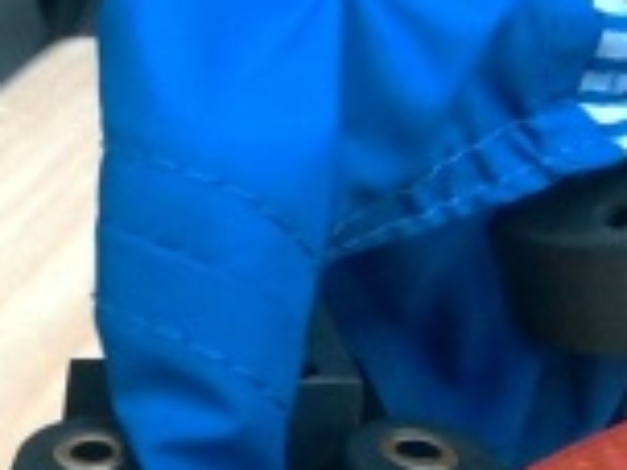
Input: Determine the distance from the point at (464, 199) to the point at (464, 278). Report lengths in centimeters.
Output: approx 1.3 cm
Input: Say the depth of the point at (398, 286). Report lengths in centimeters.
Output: 10.6 cm from the camera.
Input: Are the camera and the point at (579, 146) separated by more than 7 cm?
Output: yes
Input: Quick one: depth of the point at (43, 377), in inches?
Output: Close to 16.2 in.
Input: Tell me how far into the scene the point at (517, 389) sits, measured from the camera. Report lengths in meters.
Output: The camera is 0.109 m from the point at (517, 389).
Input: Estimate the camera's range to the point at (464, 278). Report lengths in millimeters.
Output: I'd say 106 mm.
